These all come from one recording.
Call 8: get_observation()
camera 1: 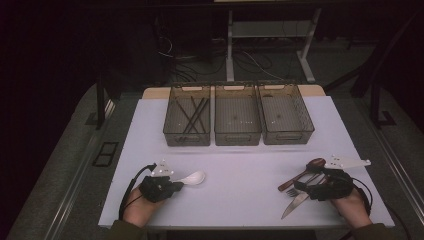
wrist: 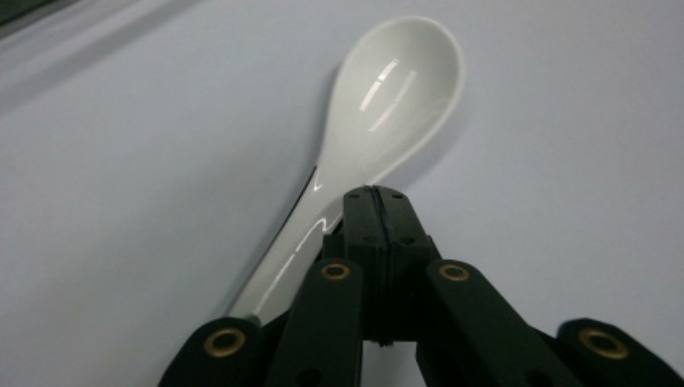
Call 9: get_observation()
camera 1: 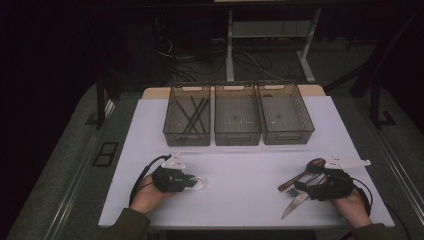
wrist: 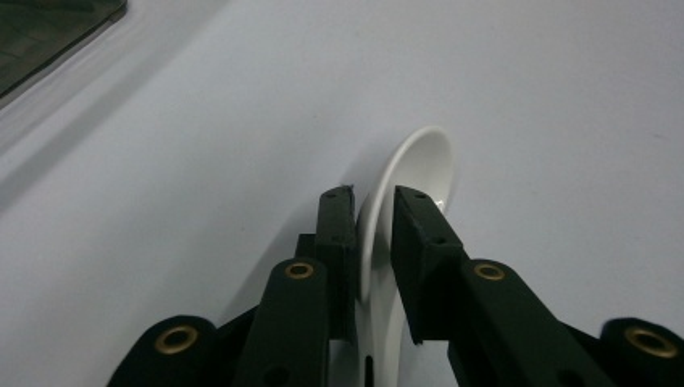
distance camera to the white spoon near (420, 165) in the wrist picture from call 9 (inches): 4.5
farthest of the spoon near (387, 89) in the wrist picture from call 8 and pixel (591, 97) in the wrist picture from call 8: pixel (591, 97) in the wrist picture from call 8
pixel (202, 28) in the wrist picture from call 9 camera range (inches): 5.9
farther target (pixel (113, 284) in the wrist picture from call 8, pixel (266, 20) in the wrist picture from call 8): pixel (266, 20) in the wrist picture from call 8
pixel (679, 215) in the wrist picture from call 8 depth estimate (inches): 5.2
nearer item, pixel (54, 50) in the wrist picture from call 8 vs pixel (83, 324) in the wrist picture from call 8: pixel (83, 324) in the wrist picture from call 8
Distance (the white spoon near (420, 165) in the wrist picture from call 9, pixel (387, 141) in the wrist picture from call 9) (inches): 1.0
